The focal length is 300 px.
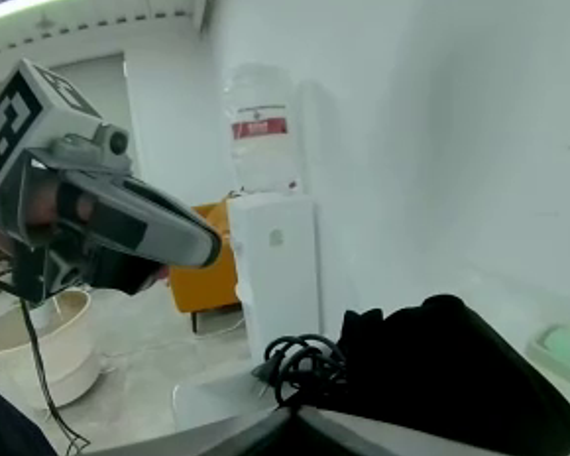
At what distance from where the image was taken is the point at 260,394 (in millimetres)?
266

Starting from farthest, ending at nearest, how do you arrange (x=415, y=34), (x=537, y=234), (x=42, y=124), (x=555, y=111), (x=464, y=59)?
1. (x=415, y=34)
2. (x=464, y=59)
3. (x=537, y=234)
4. (x=555, y=111)
5. (x=42, y=124)

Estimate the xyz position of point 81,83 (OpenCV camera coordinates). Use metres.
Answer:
(-2.606, -1.897, 3.272)

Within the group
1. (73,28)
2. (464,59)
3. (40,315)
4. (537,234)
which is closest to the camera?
(537,234)

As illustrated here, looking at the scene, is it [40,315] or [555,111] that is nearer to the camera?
[555,111]

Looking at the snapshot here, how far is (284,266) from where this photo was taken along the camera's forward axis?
3.643ft

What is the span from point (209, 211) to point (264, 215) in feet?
6.736

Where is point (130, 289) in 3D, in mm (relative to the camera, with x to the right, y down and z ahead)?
(-118, 45, 210)

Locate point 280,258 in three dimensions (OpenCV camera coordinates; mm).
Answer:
(-19, 113, 1099)

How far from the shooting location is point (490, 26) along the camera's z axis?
1.213ft

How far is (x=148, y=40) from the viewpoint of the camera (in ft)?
10.778

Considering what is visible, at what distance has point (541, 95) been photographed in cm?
32.0

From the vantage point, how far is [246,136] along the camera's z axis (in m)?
1.033

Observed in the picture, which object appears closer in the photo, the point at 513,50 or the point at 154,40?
the point at 513,50

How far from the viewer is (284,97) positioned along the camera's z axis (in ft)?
3.404

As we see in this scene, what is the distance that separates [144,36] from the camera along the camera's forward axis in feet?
10.715

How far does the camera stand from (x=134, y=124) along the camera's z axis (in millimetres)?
3423

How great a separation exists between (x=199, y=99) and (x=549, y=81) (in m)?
3.741

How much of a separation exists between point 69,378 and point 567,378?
170.0cm

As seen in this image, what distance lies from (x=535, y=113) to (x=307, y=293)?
3.217 ft

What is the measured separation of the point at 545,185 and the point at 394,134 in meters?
0.367

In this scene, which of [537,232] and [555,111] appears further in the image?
[537,232]

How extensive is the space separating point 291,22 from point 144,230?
1.238 meters
